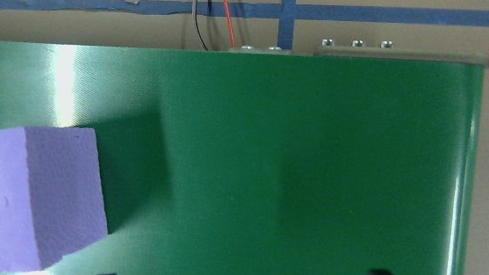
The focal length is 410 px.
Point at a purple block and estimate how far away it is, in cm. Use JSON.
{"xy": [16, 204], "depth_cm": 17.8}
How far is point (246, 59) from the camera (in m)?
0.208
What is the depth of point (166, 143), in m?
0.218
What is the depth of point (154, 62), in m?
0.218
